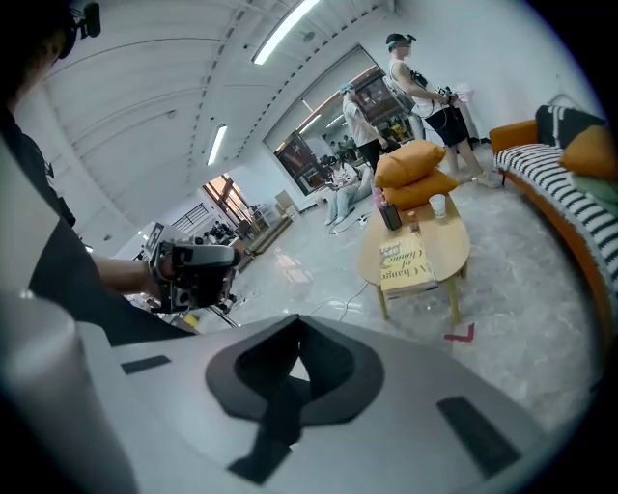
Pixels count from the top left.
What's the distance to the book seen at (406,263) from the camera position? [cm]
around 42.2 centimeters
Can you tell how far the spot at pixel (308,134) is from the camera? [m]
around 3.321 meters
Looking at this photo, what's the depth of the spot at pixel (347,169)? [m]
around 2.493 meters
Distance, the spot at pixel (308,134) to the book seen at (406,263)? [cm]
around 425.9 centimeters
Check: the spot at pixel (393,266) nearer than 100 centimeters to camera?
yep
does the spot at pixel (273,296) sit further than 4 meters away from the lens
nope
